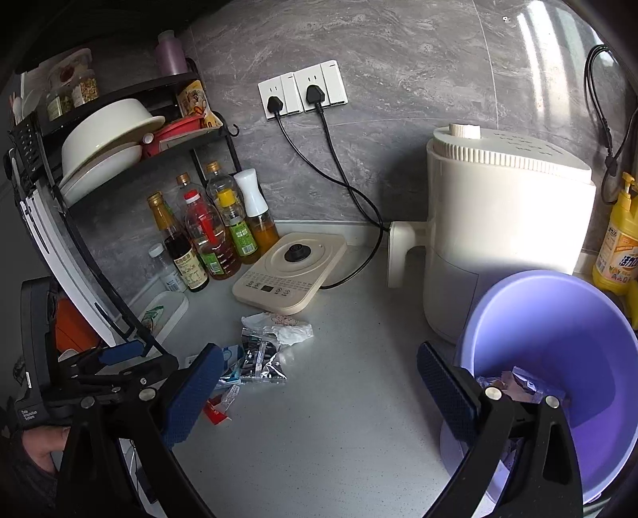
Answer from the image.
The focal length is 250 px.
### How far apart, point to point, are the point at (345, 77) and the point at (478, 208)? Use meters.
I'd say 0.334 m.

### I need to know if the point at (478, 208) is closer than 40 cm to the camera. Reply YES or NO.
YES

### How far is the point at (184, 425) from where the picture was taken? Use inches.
That's 2.5 in.

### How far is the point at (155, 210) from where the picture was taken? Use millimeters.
420 mm.

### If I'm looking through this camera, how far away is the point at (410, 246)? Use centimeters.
The point at (410, 246) sits about 32.1 cm away.

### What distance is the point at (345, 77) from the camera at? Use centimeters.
That's 32.4 cm.

